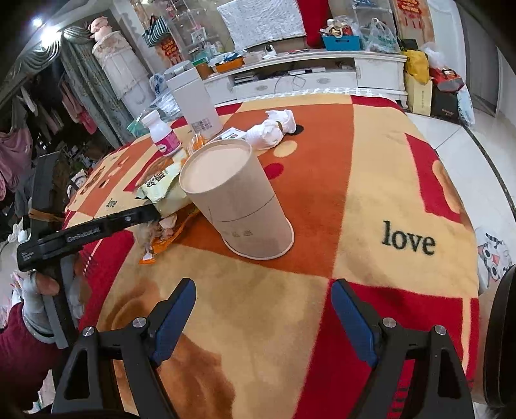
### Pulled directly away from the camera, would the white tissue wad at (270, 129) lead the way ahead of the upturned paper cup at (235, 199)?
yes

### Discarding the one that sits higher in the picture, which of the white tissue wad at (270, 129) or the upturned paper cup at (235, 199) is kept?
the upturned paper cup

